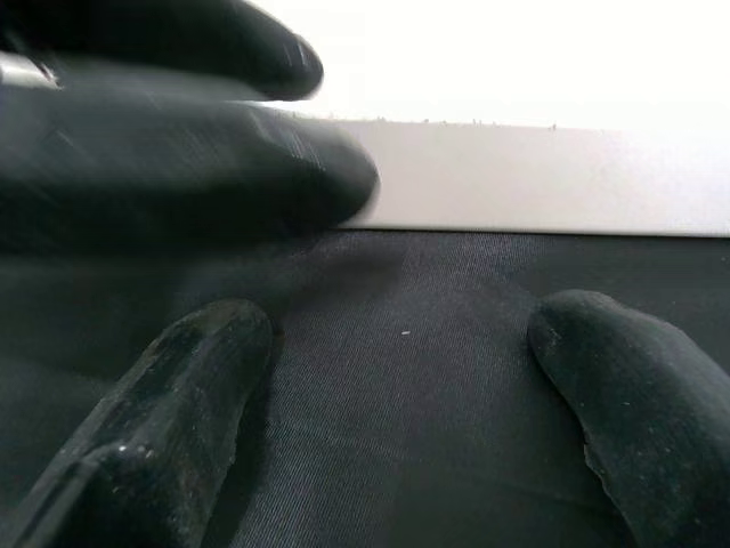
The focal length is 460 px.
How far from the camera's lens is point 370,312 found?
109 mm

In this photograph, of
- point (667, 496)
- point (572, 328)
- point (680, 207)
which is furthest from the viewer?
point (680, 207)

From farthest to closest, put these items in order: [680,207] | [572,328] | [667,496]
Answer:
1. [680,207]
2. [572,328]
3. [667,496]

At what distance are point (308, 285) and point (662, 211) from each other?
9.4 centimetres

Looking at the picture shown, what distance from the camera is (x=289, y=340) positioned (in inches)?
4.19

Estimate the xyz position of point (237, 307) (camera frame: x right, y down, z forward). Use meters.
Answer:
(-0.024, 0.007, 0.089)

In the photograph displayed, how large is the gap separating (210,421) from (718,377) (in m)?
0.073

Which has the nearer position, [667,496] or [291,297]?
[667,496]

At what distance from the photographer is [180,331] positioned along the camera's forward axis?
7.6cm

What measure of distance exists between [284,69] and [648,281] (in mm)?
103

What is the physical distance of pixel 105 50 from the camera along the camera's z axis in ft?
0.312

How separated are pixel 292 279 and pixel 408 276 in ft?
0.098

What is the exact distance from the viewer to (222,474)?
7.4cm

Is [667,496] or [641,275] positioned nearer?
[667,496]

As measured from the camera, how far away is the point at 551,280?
0.112m

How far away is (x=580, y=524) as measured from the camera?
83 millimetres

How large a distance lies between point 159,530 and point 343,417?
0.044 metres

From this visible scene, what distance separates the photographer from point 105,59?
9.5 centimetres

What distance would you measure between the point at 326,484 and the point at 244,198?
2.30 inches

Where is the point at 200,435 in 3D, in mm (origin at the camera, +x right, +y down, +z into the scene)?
(-23, 24, 65)

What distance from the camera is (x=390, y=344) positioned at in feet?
0.344

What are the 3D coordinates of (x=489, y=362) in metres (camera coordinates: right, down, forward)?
(0.028, 0.021, 0.101)
